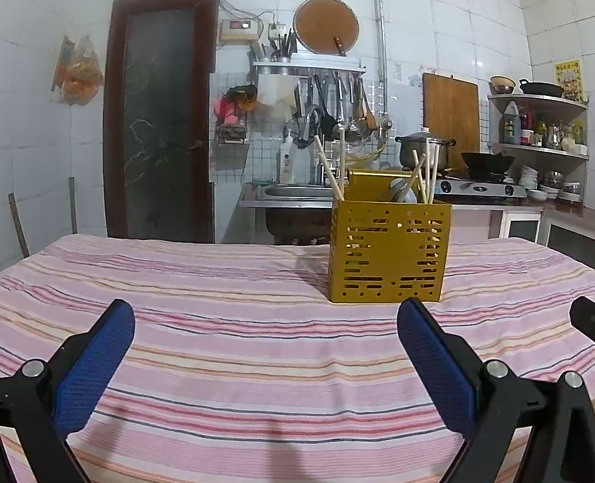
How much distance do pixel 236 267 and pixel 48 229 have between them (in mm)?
1453

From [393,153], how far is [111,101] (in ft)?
5.289

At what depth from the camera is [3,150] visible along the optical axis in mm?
890

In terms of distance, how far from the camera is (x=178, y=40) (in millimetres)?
1399

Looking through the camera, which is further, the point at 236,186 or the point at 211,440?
the point at 236,186

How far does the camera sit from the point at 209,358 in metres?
0.269

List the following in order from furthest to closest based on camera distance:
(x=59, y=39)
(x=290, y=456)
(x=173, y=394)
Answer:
(x=59, y=39) > (x=173, y=394) > (x=290, y=456)

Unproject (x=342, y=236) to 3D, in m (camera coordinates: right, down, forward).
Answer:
(0.053, -0.006, 0.380)

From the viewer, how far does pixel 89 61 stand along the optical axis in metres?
1.238

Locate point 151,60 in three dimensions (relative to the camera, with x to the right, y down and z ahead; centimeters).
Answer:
(-78.1, -98.4, 141.3)

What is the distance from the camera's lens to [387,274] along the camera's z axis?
39.1 cm

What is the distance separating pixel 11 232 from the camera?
3.274 ft

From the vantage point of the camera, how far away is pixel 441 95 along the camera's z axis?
5.347 ft

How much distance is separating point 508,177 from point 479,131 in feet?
1.173

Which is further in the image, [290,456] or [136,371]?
[136,371]

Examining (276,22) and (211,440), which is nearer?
(211,440)

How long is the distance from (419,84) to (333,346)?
1794 millimetres

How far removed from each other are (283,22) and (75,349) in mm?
1814

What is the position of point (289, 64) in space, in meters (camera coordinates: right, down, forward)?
(-0.022, -0.883, 1.428)

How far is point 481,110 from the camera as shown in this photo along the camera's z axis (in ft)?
5.610

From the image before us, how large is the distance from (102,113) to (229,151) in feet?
2.569

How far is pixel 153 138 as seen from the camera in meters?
1.544

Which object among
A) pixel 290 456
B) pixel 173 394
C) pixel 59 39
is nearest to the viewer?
pixel 290 456
